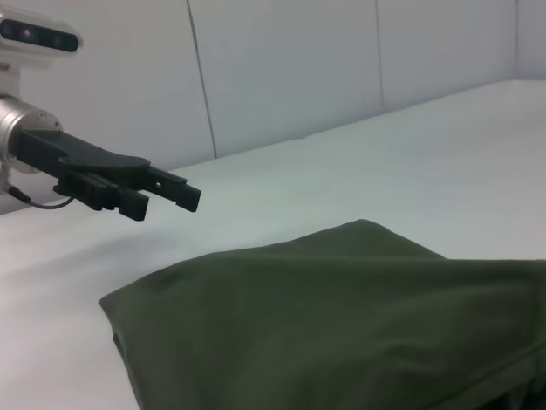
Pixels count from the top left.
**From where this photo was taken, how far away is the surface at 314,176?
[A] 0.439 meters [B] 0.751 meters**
[B]

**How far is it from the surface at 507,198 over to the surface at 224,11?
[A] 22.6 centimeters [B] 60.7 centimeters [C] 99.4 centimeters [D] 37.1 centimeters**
[B]

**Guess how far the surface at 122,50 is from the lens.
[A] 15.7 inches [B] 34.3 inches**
[B]

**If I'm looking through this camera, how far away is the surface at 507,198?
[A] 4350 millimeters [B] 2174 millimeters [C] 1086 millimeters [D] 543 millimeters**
[D]

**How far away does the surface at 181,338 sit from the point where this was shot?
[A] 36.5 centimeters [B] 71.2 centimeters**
[A]

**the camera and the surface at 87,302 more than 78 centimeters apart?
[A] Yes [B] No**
[B]

